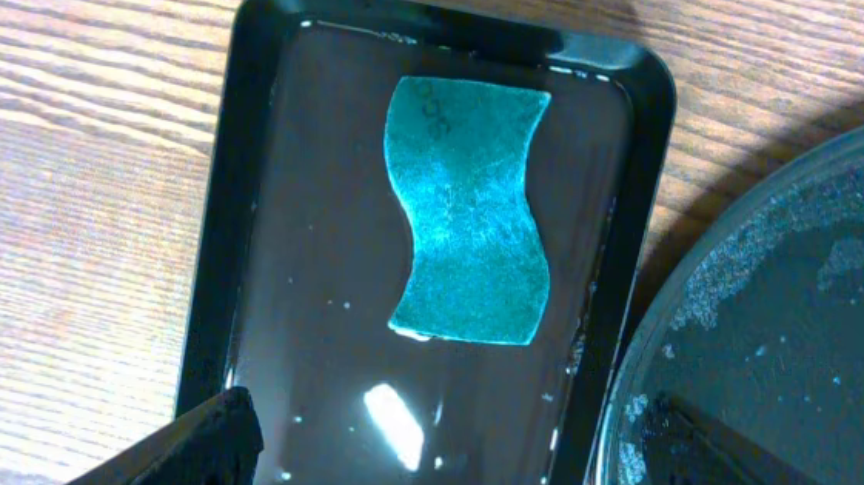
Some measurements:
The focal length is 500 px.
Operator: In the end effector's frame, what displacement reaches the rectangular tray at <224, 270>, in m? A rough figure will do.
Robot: left: 0.11, down: 0.04 and forward: 0.14
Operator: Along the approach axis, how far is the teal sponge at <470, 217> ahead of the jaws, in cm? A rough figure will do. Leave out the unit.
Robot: 13
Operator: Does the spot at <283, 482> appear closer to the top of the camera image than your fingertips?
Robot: No
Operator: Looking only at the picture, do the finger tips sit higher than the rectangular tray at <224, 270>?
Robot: No
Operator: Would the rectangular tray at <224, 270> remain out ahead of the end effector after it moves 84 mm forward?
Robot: Yes
